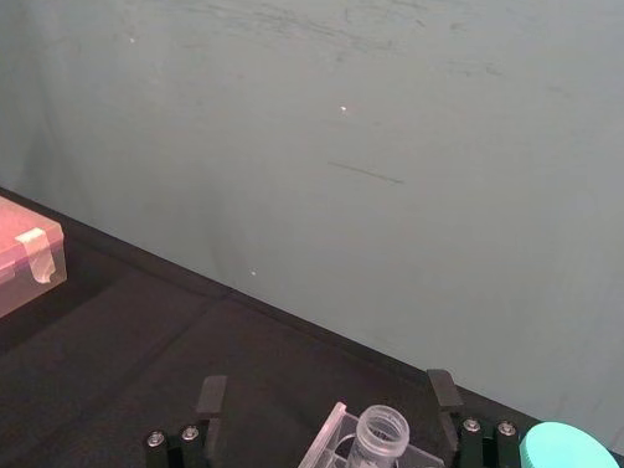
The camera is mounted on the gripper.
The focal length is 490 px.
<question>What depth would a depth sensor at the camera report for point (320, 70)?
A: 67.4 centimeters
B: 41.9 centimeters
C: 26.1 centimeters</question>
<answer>A: 67.4 centimeters</answer>
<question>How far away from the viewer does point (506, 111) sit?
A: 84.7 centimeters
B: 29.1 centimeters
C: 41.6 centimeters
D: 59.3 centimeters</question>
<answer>D: 59.3 centimeters</answer>
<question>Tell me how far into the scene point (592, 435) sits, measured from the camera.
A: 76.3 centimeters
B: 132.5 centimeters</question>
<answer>A: 76.3 centimeters</answer>
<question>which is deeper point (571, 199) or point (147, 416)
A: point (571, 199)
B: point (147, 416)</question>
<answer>A: point (571, 199)</answer>
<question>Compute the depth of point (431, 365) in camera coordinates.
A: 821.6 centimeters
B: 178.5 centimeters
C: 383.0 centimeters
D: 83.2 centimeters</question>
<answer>D: 83.2 centimeters</answer>
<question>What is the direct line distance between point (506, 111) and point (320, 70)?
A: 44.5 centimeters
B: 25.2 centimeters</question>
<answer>B: 25.2 centimeters</answer>
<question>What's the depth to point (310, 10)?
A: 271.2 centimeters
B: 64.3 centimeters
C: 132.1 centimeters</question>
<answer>B: 64.3 centimeters</answer>
